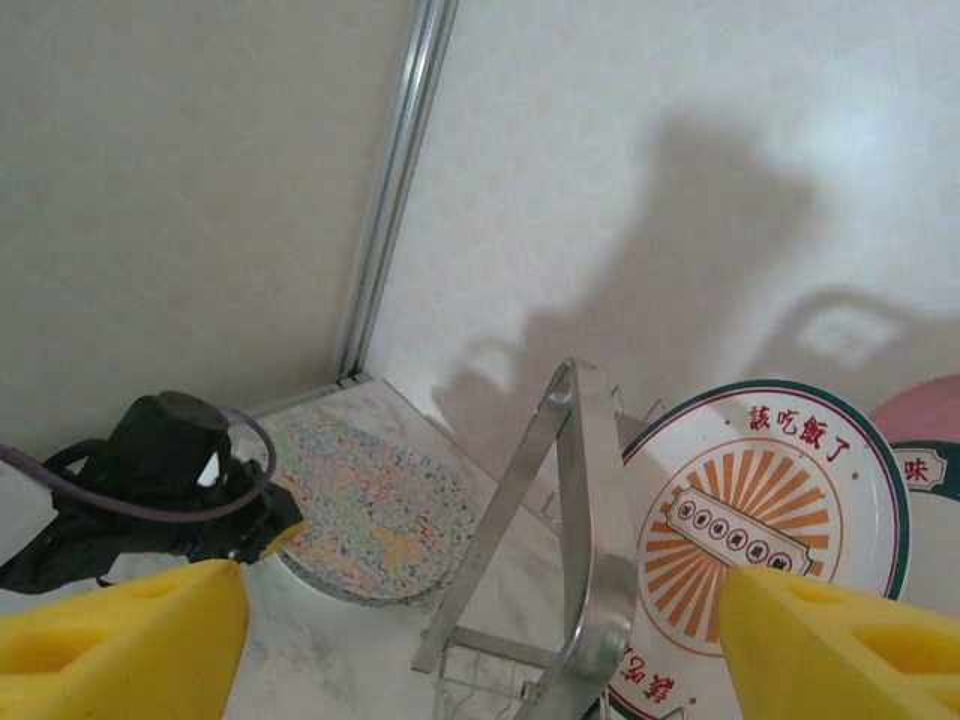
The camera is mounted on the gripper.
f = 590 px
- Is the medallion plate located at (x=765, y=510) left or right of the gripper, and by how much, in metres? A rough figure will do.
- Right by 0.13 metres
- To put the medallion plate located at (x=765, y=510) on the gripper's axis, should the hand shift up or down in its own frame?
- Down
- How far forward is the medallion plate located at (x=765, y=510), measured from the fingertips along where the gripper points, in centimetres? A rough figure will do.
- 16 centimetres
